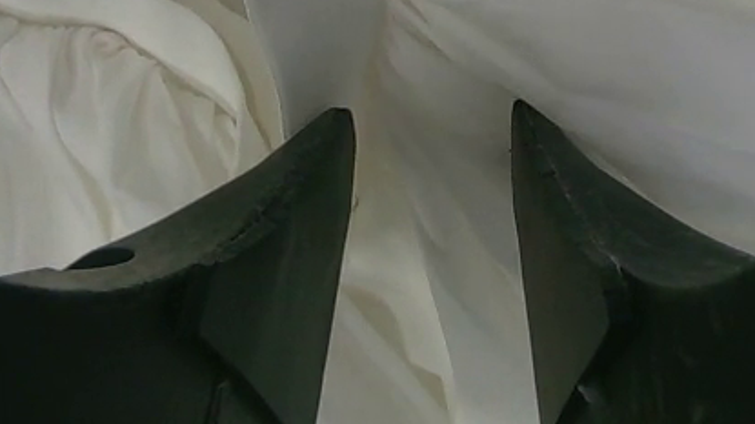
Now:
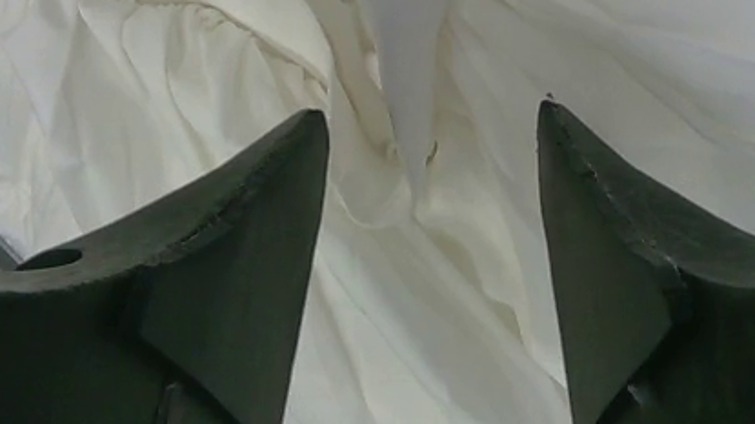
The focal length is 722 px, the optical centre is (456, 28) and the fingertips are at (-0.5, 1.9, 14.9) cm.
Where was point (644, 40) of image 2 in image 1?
[593, 113]
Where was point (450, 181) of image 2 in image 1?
[372, 239]
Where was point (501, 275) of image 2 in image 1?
[426, 342]
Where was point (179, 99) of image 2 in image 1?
[65, 135]
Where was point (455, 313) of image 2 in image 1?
[374, 383]
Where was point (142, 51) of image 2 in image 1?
[23, 80]
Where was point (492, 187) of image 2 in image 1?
[416, 251]
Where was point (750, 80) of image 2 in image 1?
[711, 162]
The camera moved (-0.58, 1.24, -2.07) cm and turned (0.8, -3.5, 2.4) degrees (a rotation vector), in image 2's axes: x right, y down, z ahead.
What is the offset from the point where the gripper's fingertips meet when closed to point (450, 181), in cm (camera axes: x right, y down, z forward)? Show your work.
Match in image 1: (372, 239)
Lens distortion: small
Corrected for the turn = (372, 239) rotated by (-0.8, 3.5, -2.4) degrees = (425, 251)
Shift in y = 251 - 181 = 70 px
Pixels from centre = 251 - 28 = 223 px
Depth = (focal length * move down - pixels from centre * move ahead) / shift = (722 * 1.24 - 223 * (-2.07)) / 70 = (895.28 - (-461.61)) / 70 = 1356.89 / 70 = 19.4 cm
Right of the camera = (x - centre x) * depth / focal length = (450 - 456) * 19.4 / 722 = -0.2 cm
Down from the camera = (y - centre y) * depth / focal length = (181 - 28) * 19.4 / 722 = 4.1 cm
From the fingertips = (right, down, depth) - fingertips = (-0.2, 4.1, 19.4) - (-0.5, 1.9, 14.9) = (0.3, 2.2, 4.5) cm
Between the fingers? no
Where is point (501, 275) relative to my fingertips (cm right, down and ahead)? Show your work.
Match in image 1: (426, 342)
Lens distortion: small
Corrected for the turn = (426, 342) rotated by (-0.8, 3.5, -2.4) degrees = (484, 354)
Shift in y = 354 - 275 = 79 px
Pixels from centre = 354 - 28 = 326 px
Depth = (focal length * move down - pixels from centre * move ahead) / shift = (722 * 1.24 - 326 * (-2.07)) / 79 = (895.28 - (-674.82)) / 79 = 1570.1 / 79 = 19.9 cm
Right of the camera = (x - centre x) * depth / focal length = (501 - 456) * 19.9 / 722 = 1.2 cm
Down from the camera = (y - centre y) * depth / focal length = (275 - 28) * 19.9 / 722 = 6.8 cm
From the fingertips = (right, down, depth) - fingertips = (1.2, 6.8, 19.9) - (-0.5, 1.9, 14.9) = (1.7, 4.9, 5.0) cm
Between the fingers? no
